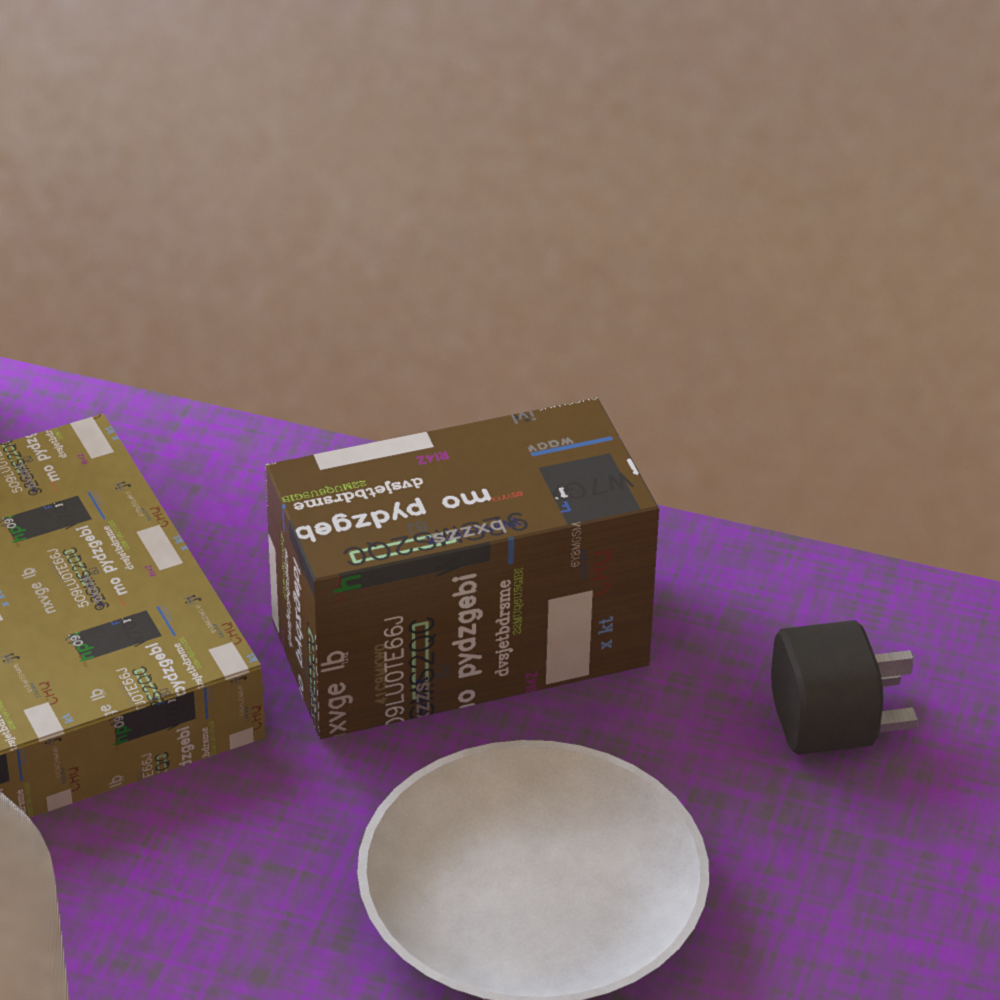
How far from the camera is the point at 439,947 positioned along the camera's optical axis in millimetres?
1035

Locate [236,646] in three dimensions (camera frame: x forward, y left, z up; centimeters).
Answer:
(109.8, 9.3, -5.2)

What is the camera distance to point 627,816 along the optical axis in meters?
1.07

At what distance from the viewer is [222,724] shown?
43.29 inches

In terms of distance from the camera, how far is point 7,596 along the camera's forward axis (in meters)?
1.11

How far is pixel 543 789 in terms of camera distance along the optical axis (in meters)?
1.08

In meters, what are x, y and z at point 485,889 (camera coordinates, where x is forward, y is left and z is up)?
(1.056, 0.005, -0.132)

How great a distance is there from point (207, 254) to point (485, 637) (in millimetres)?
436

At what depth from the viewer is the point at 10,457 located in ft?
3.85

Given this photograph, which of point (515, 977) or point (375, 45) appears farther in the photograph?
point (375, 45)

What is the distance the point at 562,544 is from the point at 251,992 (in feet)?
0.62

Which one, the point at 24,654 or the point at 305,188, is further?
the point at 305,188

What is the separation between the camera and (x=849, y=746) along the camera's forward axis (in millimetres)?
1104

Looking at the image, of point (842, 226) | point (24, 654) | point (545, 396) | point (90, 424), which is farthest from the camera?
point (545, 396)

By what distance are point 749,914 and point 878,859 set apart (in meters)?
0.05

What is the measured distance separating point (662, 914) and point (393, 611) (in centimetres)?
14.1

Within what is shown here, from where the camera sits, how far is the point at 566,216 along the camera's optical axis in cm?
140.4
